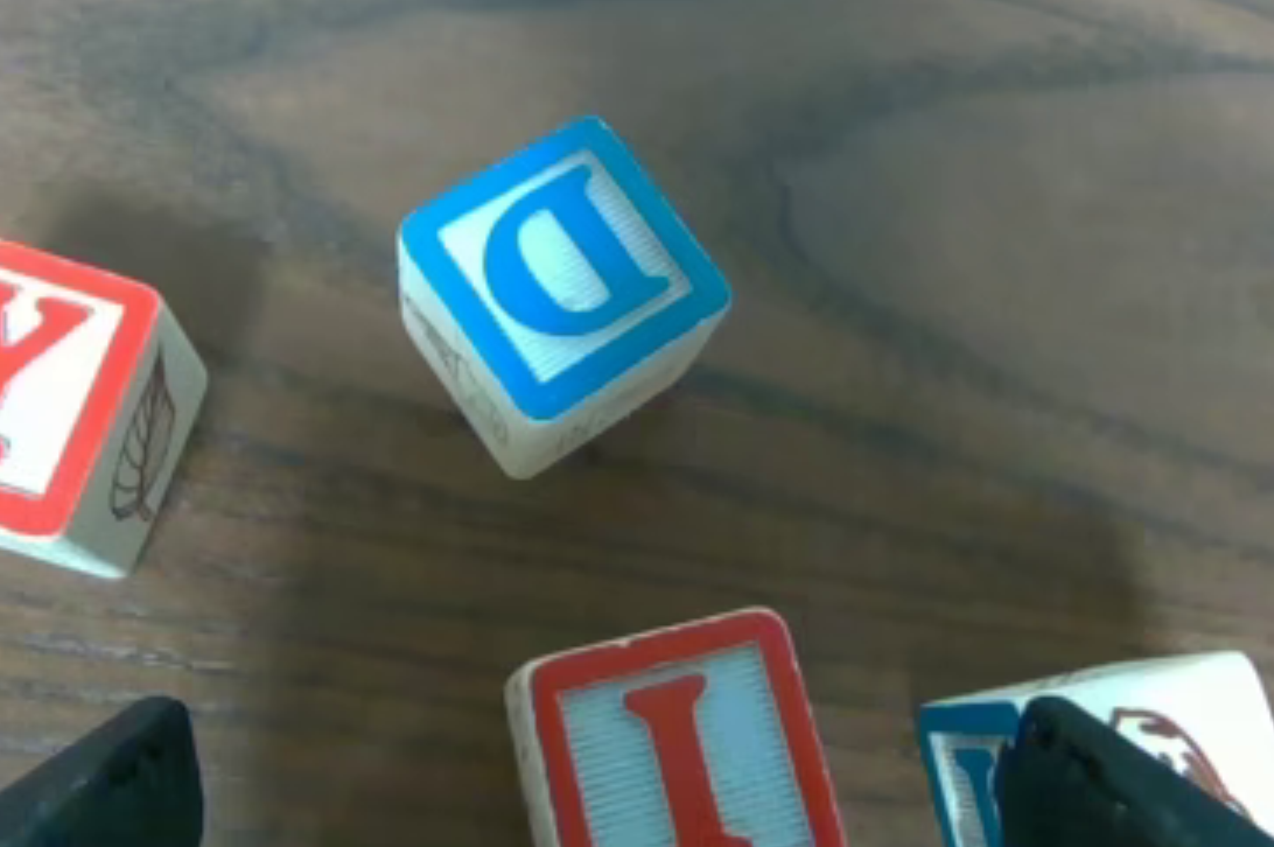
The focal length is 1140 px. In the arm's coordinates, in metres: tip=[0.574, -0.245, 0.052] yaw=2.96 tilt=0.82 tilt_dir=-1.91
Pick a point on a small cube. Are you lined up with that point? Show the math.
Small cube: at (666, 733)
Where the gripper would land if lowered vertically: (550, 772)
Gap right in the image ≈ 0.011 m
Gap up in the image ≈ 0.004 m
Image right, in the arm's axes = (cos(yaw), sin(yaw)) = (cos(2.96), sin(2.96)) = (-0.984, 0.181)
Image up, in the arm's axes = (-sin(yaw), cos(yaw)) = (-0.181, -0.984)
Move = gap right × image right + gap up × image up = 0.011 × (-0.984, 0.181) + 0.004 × (-0.181, -0.984) = (-0.012, -0.002) m
New position = tip + move = (0.574, -0.245) + (-0.012, -0.002) = (0.562, -0.247) m
Length of the move = √((-0.012)² + (-0.002)²) = 0.012 m
Lined up (within 0.02 m)? 0.012 < 0.02, so yes
